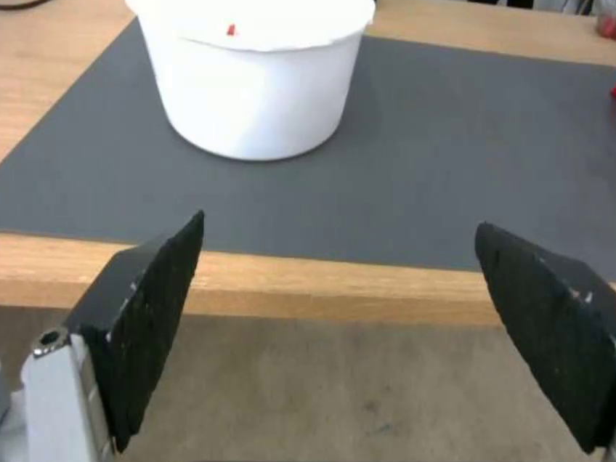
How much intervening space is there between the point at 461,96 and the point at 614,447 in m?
0.432

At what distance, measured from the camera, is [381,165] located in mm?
340

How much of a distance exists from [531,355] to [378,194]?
219 millimetres

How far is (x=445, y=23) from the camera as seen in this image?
2.144 ft

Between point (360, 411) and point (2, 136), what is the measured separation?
36.65 inches

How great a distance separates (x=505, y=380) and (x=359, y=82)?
1004 mm

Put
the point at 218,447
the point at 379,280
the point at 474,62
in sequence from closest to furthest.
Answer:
the point at 379,280 → the point at 474,62 → the point at 218,447

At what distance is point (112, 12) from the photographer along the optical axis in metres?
0.525

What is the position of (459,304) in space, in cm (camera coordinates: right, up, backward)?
(11.0, -4.0, -25.3)

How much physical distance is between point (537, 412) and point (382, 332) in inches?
19.43

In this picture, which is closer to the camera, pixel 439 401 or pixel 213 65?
pixel 213 65

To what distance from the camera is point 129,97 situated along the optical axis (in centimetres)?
36.8

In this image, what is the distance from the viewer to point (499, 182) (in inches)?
13.43

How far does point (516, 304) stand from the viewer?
0.336ft

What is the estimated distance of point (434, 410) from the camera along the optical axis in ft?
3.356

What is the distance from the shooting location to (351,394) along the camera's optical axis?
3.390 ft

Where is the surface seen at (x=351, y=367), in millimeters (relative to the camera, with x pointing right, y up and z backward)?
(137, -320, -1088)

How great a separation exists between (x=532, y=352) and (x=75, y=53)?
0.509 m

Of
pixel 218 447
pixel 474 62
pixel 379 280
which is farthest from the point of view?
pixel 218 447

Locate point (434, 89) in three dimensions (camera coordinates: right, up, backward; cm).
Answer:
(16.4, 13.8, -45.7)

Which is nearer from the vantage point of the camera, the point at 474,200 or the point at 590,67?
the point at 474,200

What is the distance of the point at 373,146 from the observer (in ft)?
1.175
